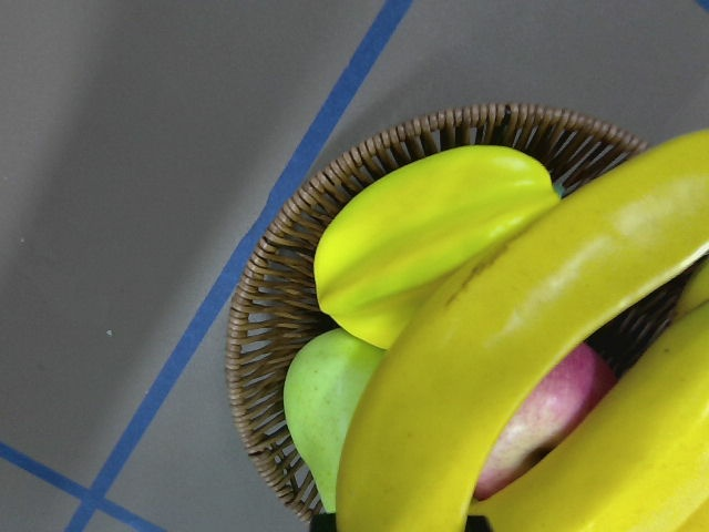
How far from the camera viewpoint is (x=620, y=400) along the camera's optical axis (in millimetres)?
168

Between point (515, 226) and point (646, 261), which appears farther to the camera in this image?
point (515, 226)

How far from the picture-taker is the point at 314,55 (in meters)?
0.23

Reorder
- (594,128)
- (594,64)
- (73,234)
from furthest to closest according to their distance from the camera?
(73,234) → (594,64) → (594,128)

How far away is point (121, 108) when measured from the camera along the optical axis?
0.797ft

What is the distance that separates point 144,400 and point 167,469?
4.7 centimetres

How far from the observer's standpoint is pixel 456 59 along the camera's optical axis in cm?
23.1

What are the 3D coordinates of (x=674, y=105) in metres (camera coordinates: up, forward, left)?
(0.073, 0.234, -0.147)

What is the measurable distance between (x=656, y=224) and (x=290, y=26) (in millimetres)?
174

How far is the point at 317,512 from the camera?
25.1 centimetres

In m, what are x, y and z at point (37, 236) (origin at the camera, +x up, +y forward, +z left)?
(0.014, 0.263, 0.164)

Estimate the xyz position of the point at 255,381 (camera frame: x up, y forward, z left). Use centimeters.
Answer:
(-5.9, 25.5, 5.0)

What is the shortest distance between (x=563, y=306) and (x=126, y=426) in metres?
0.26

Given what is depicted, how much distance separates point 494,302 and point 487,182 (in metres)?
0.06

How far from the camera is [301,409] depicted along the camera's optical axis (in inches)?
8.16

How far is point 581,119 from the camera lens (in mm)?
196

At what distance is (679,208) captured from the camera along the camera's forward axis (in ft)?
0.45

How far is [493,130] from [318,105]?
0.08 m

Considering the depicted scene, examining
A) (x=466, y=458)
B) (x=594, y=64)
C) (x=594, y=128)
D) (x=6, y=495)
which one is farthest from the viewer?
(x=6, y=495)

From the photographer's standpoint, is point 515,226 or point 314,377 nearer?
point 515,226

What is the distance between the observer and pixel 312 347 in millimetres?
214

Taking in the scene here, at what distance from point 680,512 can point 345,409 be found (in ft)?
0.37

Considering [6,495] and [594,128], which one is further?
[6,495]
